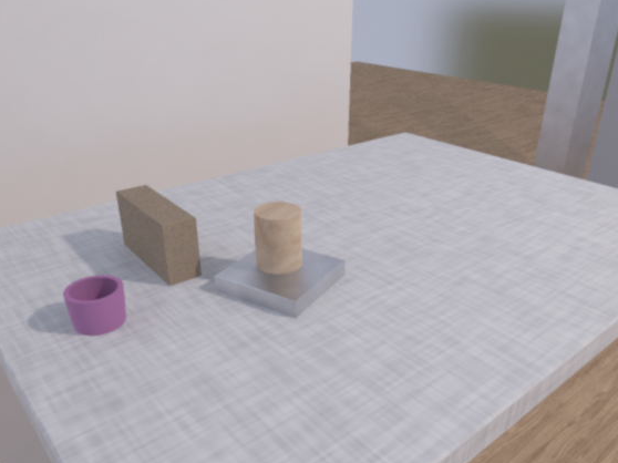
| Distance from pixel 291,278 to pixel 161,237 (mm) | 134 |
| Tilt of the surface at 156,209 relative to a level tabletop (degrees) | 0 |
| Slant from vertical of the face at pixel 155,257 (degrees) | 0 |
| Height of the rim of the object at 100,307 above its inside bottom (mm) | 26 |
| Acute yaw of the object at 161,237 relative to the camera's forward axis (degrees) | 38 |
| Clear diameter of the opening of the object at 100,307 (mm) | 41 |
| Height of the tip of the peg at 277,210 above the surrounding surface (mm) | 58 |
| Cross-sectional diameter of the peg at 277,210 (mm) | 47 |
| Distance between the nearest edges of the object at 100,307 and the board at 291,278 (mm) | 87 |
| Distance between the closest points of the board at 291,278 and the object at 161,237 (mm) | 32 |
